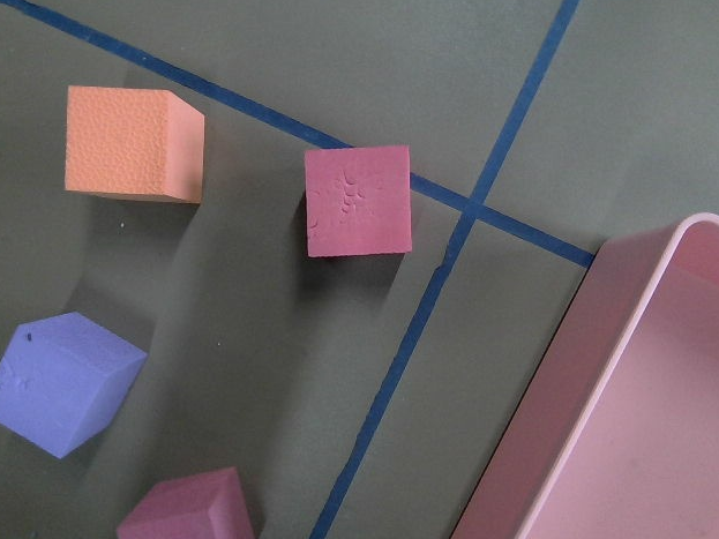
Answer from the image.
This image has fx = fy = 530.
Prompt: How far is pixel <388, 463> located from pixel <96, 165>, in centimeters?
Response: approx 26.6 centimeters

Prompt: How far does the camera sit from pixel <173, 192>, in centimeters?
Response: It's roughly 31.8 centimeters from the lens.

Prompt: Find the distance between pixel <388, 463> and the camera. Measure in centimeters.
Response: It's 36.8 centimeters away.

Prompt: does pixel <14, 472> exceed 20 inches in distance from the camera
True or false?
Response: false

